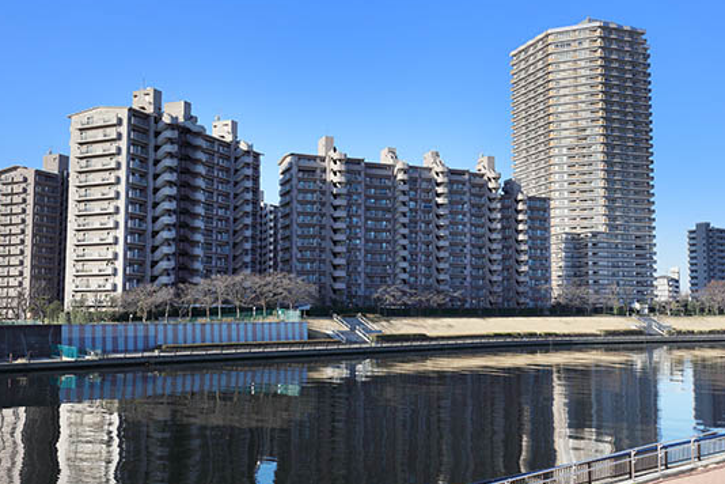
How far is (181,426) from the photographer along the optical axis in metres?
33.5

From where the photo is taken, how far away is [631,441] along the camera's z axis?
3109 cm

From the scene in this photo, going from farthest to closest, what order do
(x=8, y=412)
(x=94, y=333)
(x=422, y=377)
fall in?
(x=94, y=333)
(x=422, y=377)
(x=8, y=412)

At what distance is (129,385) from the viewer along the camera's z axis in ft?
162

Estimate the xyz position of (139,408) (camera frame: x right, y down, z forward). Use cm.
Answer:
(-1390, 1037, 3891)

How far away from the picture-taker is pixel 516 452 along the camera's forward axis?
28399mm

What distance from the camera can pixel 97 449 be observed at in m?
28.7

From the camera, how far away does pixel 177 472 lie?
2464 centimetres

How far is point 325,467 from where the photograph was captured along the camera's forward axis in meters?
25.6

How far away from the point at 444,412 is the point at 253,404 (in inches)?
491

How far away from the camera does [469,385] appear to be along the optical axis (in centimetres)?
5025

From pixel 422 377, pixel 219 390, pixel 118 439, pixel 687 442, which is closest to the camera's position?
pixel 687 442

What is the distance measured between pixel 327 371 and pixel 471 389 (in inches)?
669

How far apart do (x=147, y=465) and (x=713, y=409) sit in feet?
116

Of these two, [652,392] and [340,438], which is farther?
[652,392]

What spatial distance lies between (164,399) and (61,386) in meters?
11.8

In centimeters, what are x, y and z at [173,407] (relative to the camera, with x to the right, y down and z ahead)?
(-1193, 1041, 3936)

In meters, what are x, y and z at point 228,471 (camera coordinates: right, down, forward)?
(-5.36, 9.18, 25.01)

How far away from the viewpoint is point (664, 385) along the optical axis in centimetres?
5241

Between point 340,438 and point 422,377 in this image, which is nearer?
point 340,438

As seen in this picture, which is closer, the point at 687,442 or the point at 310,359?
the point at 687,442

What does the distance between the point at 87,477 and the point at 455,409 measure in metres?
22.2

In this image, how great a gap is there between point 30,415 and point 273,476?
20576 mm
